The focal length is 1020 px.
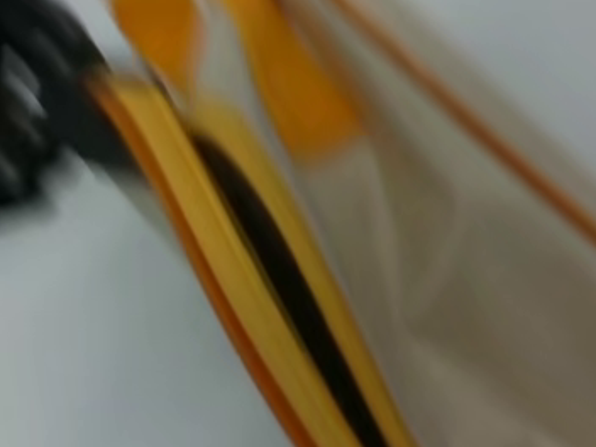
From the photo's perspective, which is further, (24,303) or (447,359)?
(24,303)

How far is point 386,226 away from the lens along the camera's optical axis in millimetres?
335

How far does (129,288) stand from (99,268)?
1.6cm

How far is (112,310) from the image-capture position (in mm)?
375

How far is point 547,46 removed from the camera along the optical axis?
1.178ft

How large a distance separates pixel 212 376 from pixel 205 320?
2.0 centimetres

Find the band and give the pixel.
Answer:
(297, 319)

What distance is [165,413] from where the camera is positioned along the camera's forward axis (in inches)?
14.03

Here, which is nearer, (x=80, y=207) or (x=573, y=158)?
(x=573, y=158)

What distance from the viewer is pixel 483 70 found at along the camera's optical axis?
1.184 ft

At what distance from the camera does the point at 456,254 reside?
0.33 metres

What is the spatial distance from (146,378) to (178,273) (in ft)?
0.13

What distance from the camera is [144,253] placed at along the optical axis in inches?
14.96

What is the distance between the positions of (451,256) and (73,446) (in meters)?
0.15

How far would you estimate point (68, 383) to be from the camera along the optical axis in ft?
1.22

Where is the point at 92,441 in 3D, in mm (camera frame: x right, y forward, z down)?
(-72, 361, 76)

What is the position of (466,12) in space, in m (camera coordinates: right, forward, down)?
(0.061, 0.372, -0.077)
